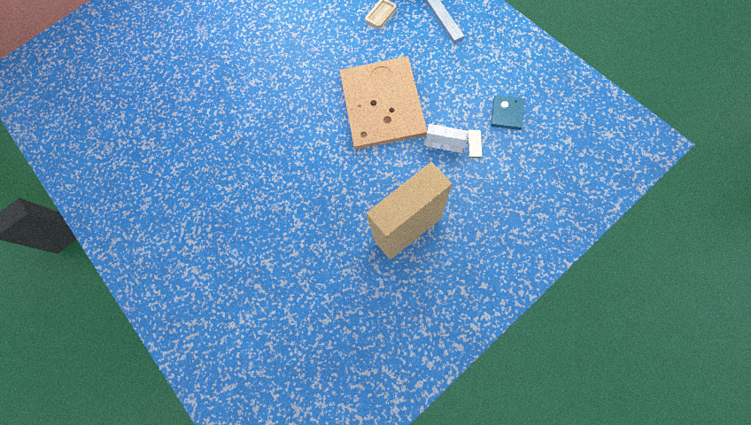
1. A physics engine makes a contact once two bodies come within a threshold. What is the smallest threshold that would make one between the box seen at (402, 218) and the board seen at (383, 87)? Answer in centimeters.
15.8
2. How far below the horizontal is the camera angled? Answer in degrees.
72
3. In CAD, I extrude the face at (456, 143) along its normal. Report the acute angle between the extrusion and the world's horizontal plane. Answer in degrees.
0
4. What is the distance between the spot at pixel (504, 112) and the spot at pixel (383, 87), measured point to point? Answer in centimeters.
29.1
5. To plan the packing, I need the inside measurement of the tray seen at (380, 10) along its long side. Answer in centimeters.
6.9
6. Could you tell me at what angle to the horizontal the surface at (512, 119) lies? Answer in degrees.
0
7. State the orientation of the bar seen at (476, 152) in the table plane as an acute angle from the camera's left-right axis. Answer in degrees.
89
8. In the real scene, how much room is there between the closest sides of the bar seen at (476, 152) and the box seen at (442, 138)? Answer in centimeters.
0.9
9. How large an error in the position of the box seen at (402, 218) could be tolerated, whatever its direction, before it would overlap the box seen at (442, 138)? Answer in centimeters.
13.2
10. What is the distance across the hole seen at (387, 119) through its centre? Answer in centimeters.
2.0
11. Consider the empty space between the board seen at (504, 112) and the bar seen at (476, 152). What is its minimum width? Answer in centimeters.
3.0
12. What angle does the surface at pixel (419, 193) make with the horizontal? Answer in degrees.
0
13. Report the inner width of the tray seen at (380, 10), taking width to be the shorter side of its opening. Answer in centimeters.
3.6
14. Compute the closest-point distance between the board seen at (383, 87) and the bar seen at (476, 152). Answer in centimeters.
9.5
